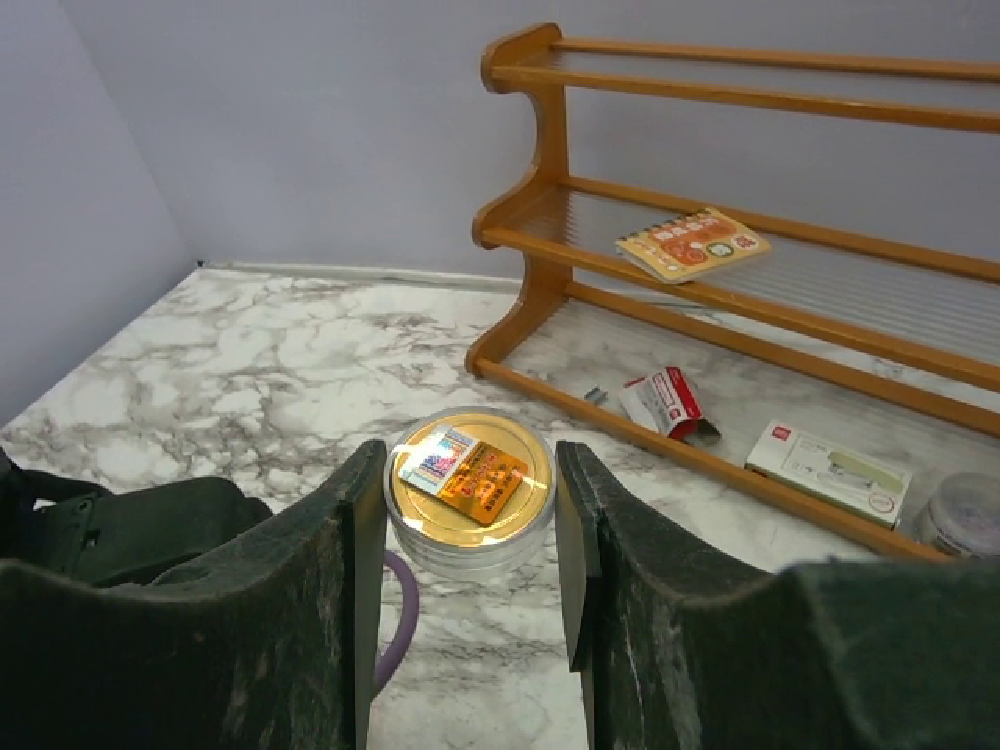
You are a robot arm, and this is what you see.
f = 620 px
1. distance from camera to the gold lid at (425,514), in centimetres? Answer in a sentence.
The gold lid at (425,514) lies at roughly 13.1 centimetres from the camera.
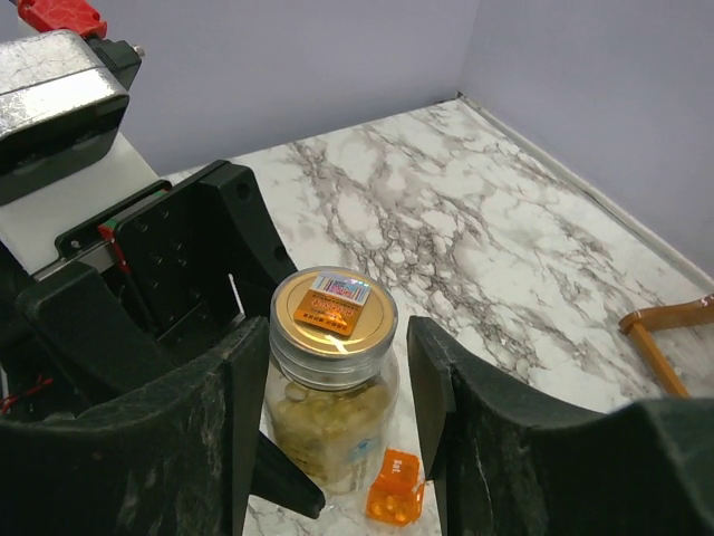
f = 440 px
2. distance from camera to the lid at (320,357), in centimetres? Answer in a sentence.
The lid at (320,357) lies at roughly 12.5 centimetres from the camera.
